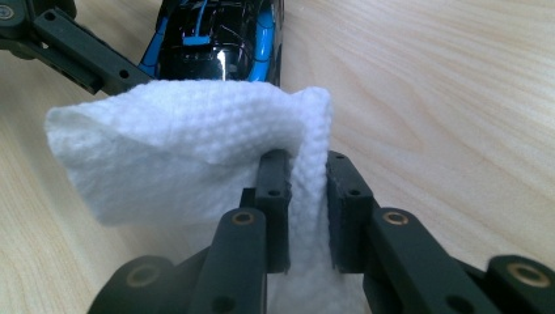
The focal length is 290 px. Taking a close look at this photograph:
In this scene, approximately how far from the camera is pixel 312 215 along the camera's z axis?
7.6 cm

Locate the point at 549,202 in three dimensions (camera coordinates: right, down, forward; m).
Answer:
(0.099, 0.017, 0.103)

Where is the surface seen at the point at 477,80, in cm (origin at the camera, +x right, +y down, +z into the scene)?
(9.4, -3.6, 13.3)

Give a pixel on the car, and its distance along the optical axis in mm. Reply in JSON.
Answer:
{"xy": [216, 39], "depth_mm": 120}

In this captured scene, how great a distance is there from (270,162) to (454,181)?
0.080m

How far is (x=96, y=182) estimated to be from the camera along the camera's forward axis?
0.208 ft

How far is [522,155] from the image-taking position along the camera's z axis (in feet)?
0.370

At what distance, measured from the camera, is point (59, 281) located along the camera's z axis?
0.366 feet

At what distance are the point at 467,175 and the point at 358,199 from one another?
0.074 metres

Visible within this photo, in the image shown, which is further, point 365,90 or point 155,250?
point 365,90

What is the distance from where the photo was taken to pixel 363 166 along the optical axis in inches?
4.69

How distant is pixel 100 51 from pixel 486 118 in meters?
0.154

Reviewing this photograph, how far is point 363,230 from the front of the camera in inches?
2.61

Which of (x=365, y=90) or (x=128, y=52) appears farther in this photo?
(x=128, y=52)

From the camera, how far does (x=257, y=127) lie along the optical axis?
7.6 centimetres

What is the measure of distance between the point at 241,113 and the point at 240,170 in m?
0.017

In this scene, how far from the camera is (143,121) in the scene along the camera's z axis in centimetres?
6.4

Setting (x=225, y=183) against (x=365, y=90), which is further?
(x=365, y=90)

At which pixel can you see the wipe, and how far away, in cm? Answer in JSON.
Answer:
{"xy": [190, 151], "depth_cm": 7.0}
